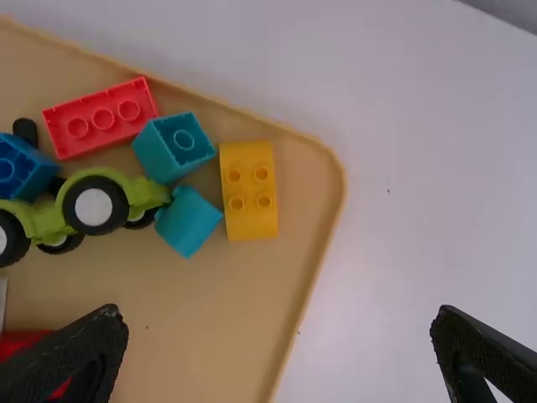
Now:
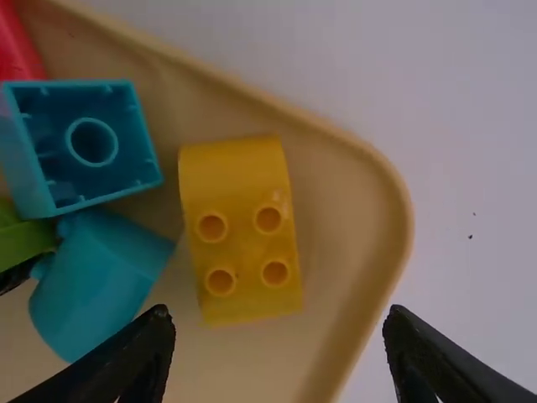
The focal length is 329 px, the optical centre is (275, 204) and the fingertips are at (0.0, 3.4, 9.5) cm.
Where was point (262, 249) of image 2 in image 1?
[258, 189]
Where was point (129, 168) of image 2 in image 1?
[200, 149]
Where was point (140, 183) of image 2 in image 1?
[207, 154]
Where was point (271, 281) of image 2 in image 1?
[262, 206]
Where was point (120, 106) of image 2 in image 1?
[191, 122]
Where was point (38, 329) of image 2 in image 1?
[167, 242]
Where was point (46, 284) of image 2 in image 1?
[165, 219]
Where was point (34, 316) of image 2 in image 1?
[164, 236]
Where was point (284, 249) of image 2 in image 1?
[269, 190]
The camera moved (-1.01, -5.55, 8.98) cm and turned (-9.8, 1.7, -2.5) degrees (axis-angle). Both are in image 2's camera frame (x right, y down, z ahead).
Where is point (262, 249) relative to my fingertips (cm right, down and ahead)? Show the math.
Match in image 1: (258, 189)
Lens distortion: small
Corrected for the turn = (258, 189) rotated by (9.8, -1.7, 2.5) degrees = (250, 131)
Parallax in y = 131 - 249 = -118 px
Pixels from centre = 131 - 204 = -73 px
Depth = (focal length * move down - pixels from centre * move ahead) / parallax = (329 * (-5.55) - (-73) * 8.98) / (-118) = (-1825.95 - (-655.54)) / (-118) = -1170.41 / (-118) = 9.9 cm
Right of the camera = (x - centre x) * depth / focal length = (262 - 275) * 9.9 / 329 = -0.4 cm
Down from the camera = (y - centre y) * depth / focal length = (249 - 204) * 9.9 / 329 = 1.4 cm
From the fingertips = (right, down, depth) - fingertips = (-0.4, 1.4, 9.9) - (0.0, 3.4, 9.5) = (-0.4, -2.0, 0.4) cm
Would the fingertips close on that exact spot? maybe
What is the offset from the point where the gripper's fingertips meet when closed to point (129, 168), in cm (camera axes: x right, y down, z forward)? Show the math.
Match in image 1: (200, 149)
Lens distortion: small
Corrected for the turn = (200, 149) rotated by (9.8, -1.7, 2.5) degrees = (190, 85)
Parallax in y = 85 - 168 = -83 px
Pixels from centre = 85 - 204 = -119 px
Depth = (focal length * move down - pixels from centre * move ahead) / parallax = (329 * (-5.55) - (-119) * 8.98) / (-83) = (-1825.95 - (-1068.62)) / (-83) = -757.33 / (-83) = 9.1 cm
Right of the camera = (x - centre x) * depth / focal length = (129 - 275) * 9.1 / 329 = -4.0 cm
Down from the camera = (y - centre y) * depth / focal length = (168 - 204) * 9.1 / 329 = -1.0 cm
From the fingertips = (right, down, depth) - fingertips = (-4.0, -1.0, 9.1) - (0.0, 3.4, 9.5) = (-4.0, -4.4, -0.4) cm
Would the fingertips close on that exact spot? no
